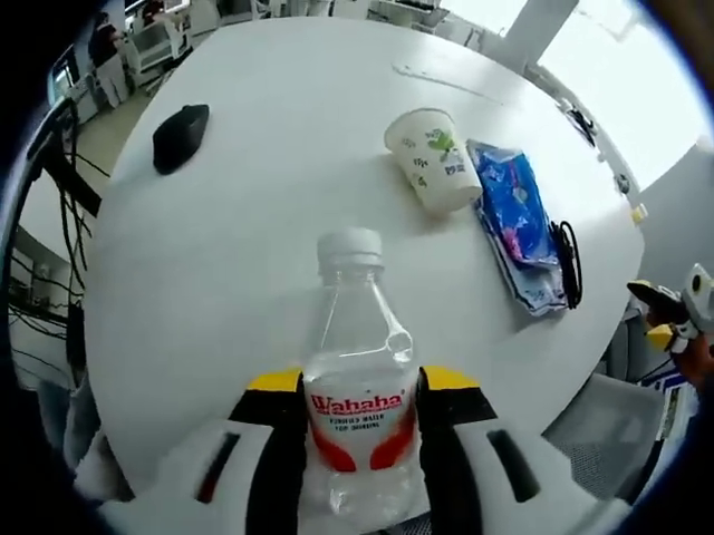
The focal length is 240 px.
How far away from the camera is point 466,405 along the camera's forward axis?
0.218 feet

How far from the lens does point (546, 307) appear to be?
0.17 metres

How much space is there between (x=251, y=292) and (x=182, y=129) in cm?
18.0

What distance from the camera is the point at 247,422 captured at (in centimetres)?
5.8

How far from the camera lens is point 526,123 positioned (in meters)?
0.39

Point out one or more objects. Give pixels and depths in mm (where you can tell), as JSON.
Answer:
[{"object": "black mouse", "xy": [180, 137], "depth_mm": 149}, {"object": "black cable coil", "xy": [570, 259]}, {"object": "blue packet", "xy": [508, 201], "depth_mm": 210}, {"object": "clear Wahaha water bottle", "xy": [357, 385]}, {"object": "paper cup", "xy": [433, 158], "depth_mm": 163}]

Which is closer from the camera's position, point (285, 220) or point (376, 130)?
point (285, 220)

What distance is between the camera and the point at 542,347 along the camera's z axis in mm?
186

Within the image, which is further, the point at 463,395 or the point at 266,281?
the point at 266,281

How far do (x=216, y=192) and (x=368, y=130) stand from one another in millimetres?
169

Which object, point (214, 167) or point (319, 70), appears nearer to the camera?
point (214, 167)

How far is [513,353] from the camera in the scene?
177mm

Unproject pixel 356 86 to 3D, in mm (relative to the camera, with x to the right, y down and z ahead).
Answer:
(-10, -257, 266)

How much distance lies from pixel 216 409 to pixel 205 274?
99mm

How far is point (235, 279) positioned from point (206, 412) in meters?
0.10

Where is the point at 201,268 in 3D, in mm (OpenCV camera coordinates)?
(-122, 2, 147)

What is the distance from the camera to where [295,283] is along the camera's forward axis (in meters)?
0.16

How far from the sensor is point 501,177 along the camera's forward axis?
21.8 cm
